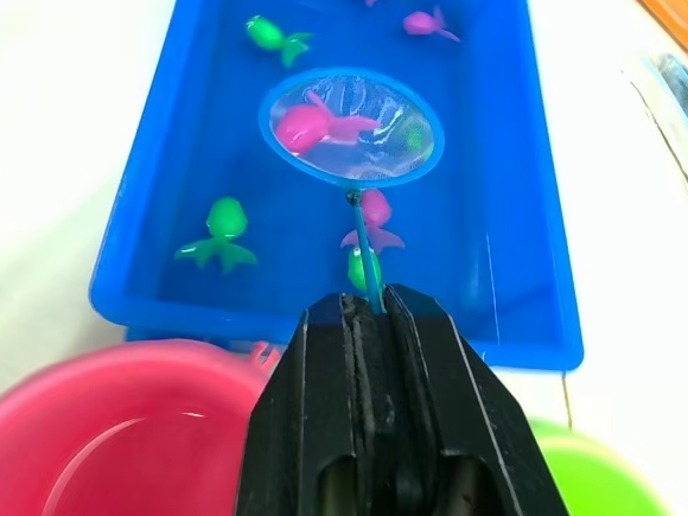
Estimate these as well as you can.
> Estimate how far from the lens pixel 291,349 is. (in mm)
71 mm.
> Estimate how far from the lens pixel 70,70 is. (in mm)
254 mm.
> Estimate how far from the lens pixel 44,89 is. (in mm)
246 mm.
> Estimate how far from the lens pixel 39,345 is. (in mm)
199 mm.
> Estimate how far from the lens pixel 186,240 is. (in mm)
222 mm.
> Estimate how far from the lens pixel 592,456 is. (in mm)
163 mm.
